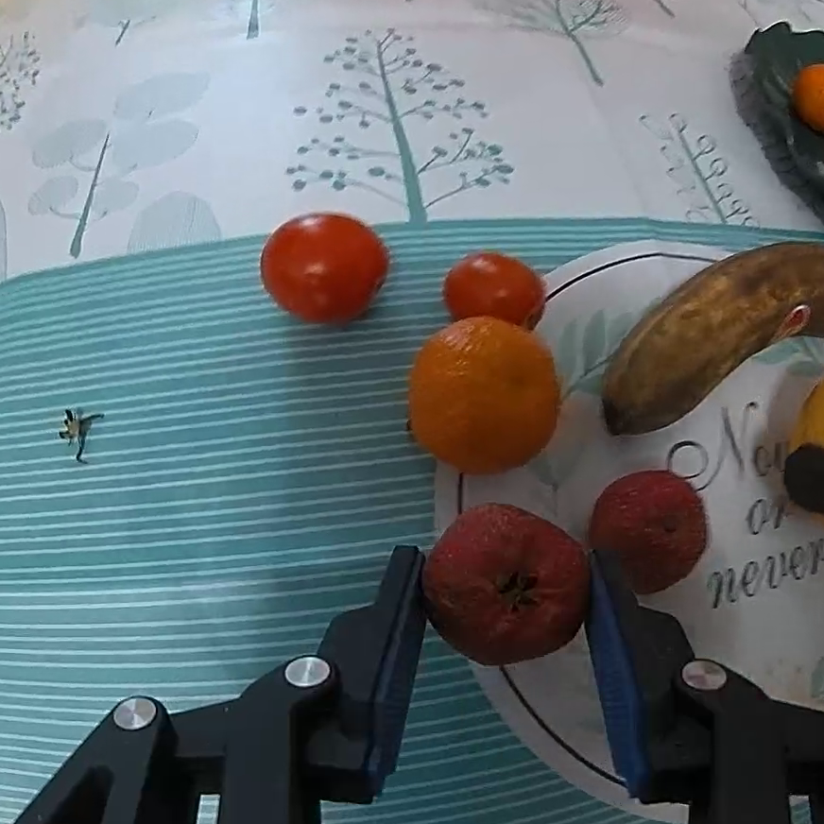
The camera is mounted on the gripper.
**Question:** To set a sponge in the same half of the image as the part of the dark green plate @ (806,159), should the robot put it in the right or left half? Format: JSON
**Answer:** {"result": "right"}

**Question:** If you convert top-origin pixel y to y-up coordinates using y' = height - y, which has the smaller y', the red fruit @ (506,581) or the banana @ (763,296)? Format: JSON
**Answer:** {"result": "the red fruit"}

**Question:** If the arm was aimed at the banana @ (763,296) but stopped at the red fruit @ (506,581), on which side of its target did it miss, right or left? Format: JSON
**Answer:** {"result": "left"}

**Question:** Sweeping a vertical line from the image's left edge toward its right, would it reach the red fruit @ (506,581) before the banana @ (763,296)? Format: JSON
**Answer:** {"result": "yes"}

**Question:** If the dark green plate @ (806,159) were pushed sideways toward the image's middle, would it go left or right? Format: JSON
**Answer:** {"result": "left"}

